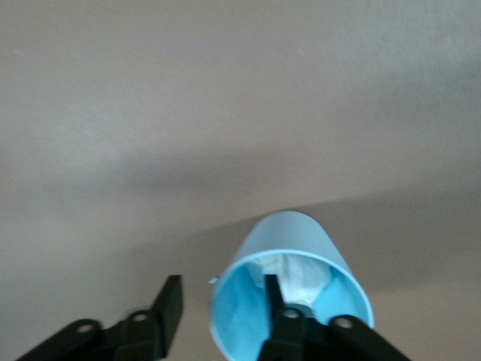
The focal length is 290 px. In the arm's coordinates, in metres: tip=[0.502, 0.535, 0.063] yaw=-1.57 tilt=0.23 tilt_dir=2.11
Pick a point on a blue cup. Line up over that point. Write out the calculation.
Blue cup: pixel (289, 237)
Where the gripper would land: (223, 287)
Offset right in the picture ≈ 0.036 m
Offset up in the picture ≈ 0.031 m
Picture right, in the arm's axes = (cos(yaw), sin(yaw)) = (cos(-1.57), sin(-1.57)) = (0.001, -1.000)
Picture up, in the arm's axes = (-sin(yaw), cos(yaw)) = (1.000, 0.001)
Move = offset right · picture right + offset up · picture up = 0.036 · (0.001, -1.000) + 0.031 · (1.000, 0.001) = (0.031, -0.036) m
Target = tip + move = (0.502, 0.535) + (0.031, -0.036) = (0.533, 0.499) m
Length of the move = √(0.031² + (-0.036)²) = 0.048 m
Lined up to begin with (within 0.02 m)? 0.048 ≥ 0.02, so no
